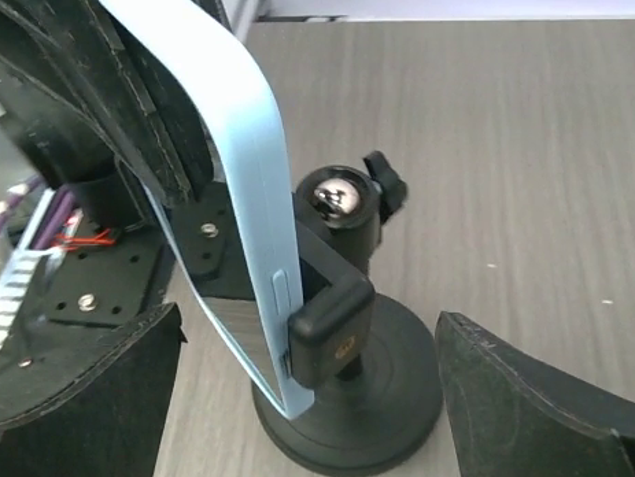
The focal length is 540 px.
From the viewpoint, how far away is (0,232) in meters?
0.410

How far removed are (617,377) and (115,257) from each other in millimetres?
328

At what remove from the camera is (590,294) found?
0.334m

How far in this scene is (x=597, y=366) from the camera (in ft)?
1.008

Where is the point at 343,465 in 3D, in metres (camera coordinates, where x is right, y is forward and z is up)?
(0.014, 0.282, -0.121)

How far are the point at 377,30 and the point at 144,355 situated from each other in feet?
1.501

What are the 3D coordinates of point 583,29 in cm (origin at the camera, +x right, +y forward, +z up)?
(23.6, 48.0, 18.5)

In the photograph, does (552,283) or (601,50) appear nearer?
(552,283)

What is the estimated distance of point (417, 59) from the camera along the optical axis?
0.478m

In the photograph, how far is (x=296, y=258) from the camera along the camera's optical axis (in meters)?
0.113

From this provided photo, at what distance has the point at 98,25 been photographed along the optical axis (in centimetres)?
9.5

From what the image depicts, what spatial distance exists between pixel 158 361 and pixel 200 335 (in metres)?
0.221

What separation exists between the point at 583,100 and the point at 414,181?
0.520 ft

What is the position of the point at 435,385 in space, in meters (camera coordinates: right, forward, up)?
(0.066, 0.297, -0.082)

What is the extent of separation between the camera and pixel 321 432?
0.290m

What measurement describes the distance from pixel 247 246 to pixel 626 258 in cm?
32.5

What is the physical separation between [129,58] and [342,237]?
0.083 meters

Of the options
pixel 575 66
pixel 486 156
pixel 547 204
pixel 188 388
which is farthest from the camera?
pixel 575 66

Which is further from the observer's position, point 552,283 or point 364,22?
point 364,22

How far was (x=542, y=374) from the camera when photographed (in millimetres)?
95

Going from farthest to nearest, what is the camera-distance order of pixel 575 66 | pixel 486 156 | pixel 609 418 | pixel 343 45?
1. pixel 343 45
2. pixel 575 66
3. pixel 486 156
4. pixel 609 418

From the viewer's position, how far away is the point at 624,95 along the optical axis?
42.9 centimetres

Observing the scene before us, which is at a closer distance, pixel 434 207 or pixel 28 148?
pixel 28 148
